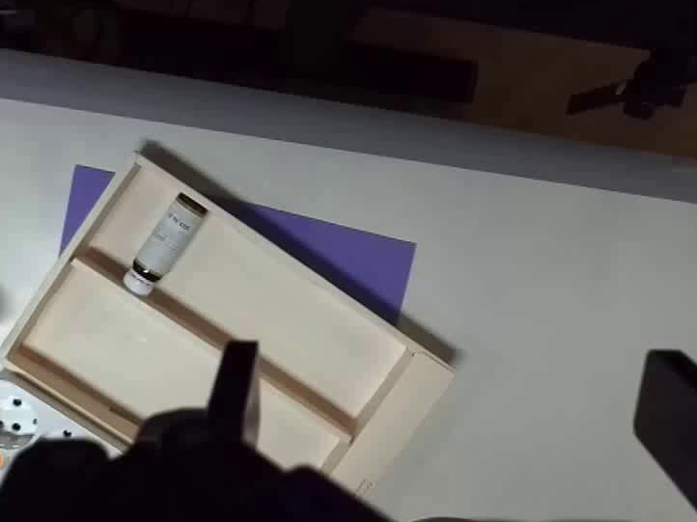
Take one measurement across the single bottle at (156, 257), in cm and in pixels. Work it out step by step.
Physical size ≈ 7.8 cm
Edge pixels: (133, 292), (195, 201)
Apparent size = √((195 - 133)² + (292 - 201)²) = 110 px
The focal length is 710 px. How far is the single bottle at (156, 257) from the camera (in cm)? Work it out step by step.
Distance from the camera = focal length × physical size / apparent size = 710 × 7.8 / 110 = 50.3 cm
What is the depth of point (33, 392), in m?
0.498
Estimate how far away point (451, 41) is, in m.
1.302
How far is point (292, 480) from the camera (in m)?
0.096
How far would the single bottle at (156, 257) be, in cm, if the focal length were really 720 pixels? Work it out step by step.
Distance from the camera = focal length × physical size / apparent size = 720 × 7.8 / 110 = 51.1 cm
